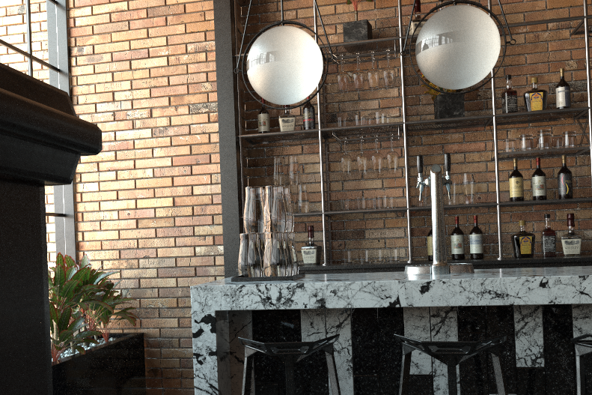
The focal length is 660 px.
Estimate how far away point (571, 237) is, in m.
4.258
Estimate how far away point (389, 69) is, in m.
4.464
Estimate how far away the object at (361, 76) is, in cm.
471.8
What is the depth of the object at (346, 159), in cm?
473.9
